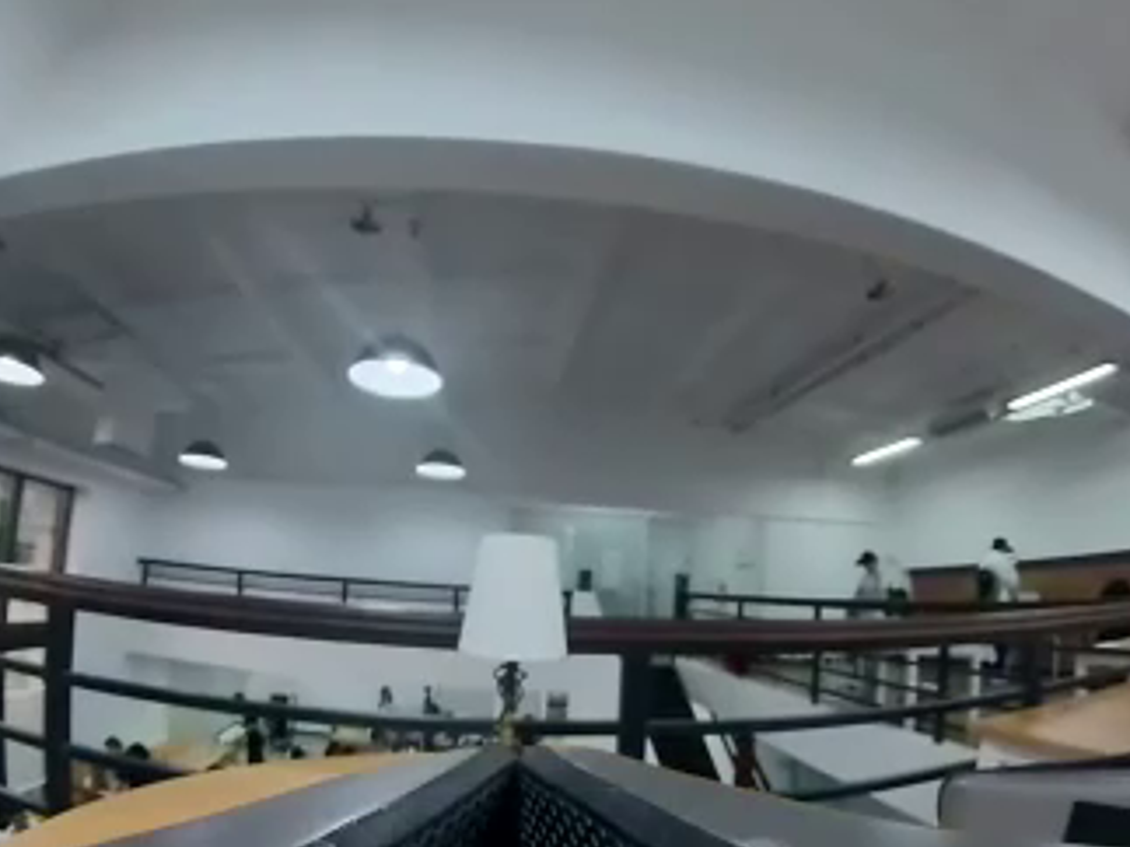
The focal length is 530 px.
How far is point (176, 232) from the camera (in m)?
3.092
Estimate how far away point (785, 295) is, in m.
3.704
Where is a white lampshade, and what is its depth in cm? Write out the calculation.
Pixel: (516, 621)
Edges: (512, 537), (512, 659)
Apparent size = 659 − 537 = 122 px
True size ≈ 16.5 cm
Distance from the camera = focal length × true size / apparent size = 530 × 16.5 / 122 = 71.7 cm
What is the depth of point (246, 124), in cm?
115.2
